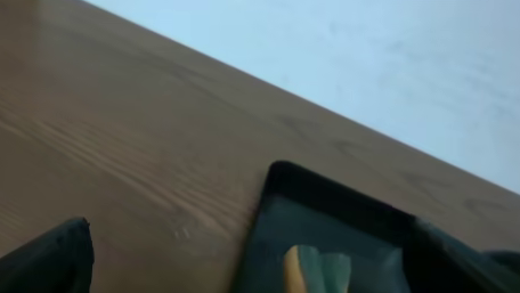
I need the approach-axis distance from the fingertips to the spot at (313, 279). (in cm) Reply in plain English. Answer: About 13.0 cm, forward only.
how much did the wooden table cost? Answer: Can't tell the table's price from a photo.
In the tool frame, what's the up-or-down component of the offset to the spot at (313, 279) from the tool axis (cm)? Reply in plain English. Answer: Looks like 17.5 cm down.
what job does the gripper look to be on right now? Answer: It seems to be reaching toward the small items in the container, maybe to pick one up, though the photo doesn't show for sure.
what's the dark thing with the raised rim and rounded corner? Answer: a dark tray
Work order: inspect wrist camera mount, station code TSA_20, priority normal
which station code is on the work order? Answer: The station code is TSA_20.
